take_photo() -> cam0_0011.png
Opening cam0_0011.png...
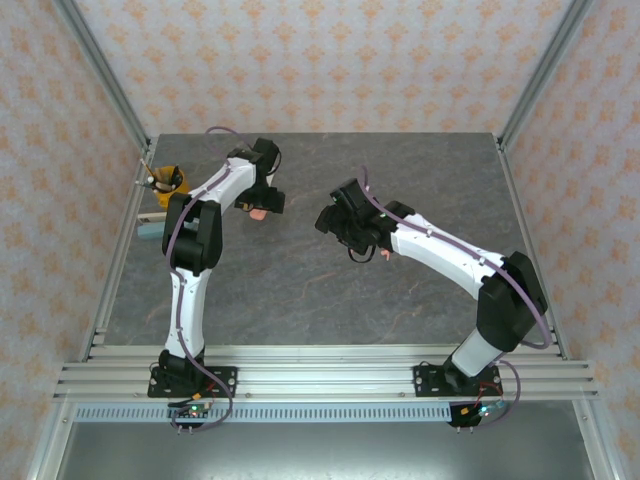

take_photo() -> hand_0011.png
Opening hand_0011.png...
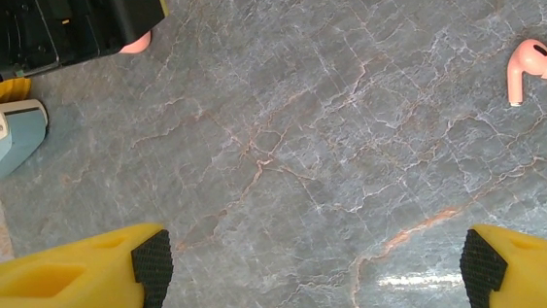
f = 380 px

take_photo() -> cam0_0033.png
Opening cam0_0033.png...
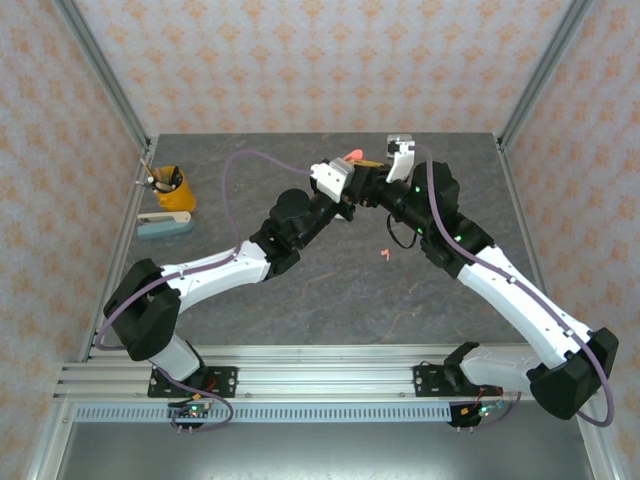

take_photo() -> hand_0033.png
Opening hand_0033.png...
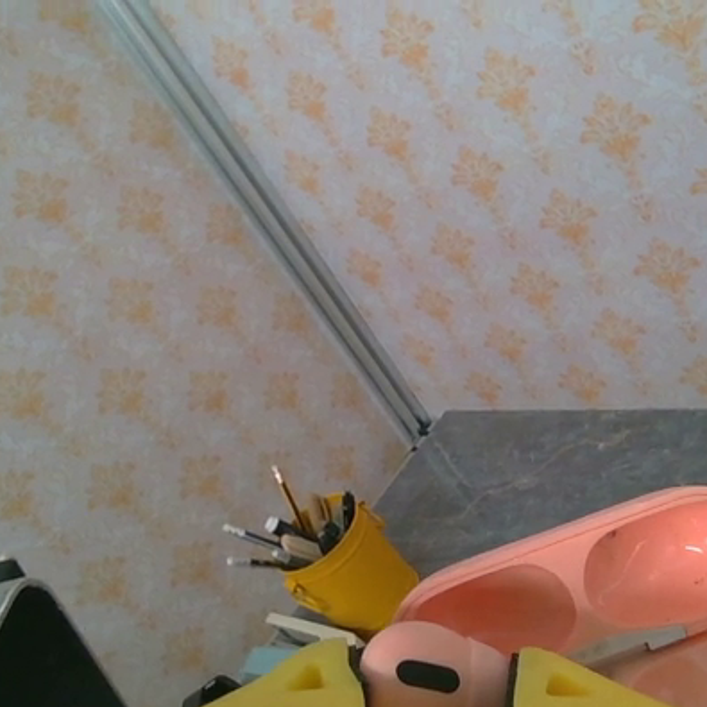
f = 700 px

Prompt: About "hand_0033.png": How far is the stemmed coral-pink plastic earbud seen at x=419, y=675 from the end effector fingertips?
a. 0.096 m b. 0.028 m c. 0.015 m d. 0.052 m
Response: c

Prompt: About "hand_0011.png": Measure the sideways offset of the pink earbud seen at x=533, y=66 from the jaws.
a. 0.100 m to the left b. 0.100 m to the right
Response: b

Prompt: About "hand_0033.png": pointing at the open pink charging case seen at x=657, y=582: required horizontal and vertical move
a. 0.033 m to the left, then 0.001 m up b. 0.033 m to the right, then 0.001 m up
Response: b

